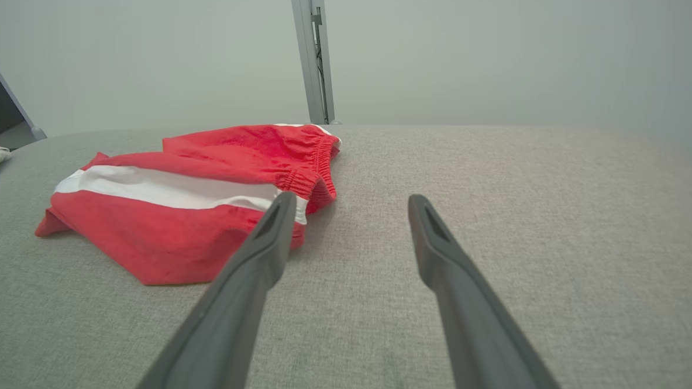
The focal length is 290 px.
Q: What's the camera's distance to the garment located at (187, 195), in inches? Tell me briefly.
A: From the viewpoint of this photo, the garment located at (187, 195) is 8.3 in away.
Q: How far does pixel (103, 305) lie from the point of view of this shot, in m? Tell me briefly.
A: The depth of pixel (103, 305) is 0.199 m.
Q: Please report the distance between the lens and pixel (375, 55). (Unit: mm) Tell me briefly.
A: The depth of pixel (375, 55) is 636 mm.
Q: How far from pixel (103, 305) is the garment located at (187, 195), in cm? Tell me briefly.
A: The 3D distance between the garment located at (187, 195) and pixel (103, 305) comes to 9.4 cm.
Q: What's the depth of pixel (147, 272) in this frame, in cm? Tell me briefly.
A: The depth of pixel (147, 272) is 20.6 cm.
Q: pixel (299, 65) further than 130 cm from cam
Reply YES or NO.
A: NO
